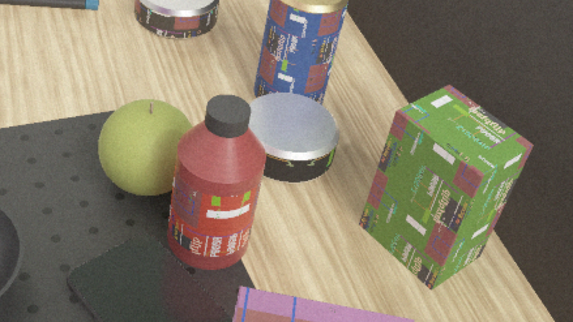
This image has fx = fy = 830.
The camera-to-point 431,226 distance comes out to six hundred eleven millimetres.
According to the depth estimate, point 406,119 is five hundred eighty-nine millimetres from the camera.
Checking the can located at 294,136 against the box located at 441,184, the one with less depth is the box.
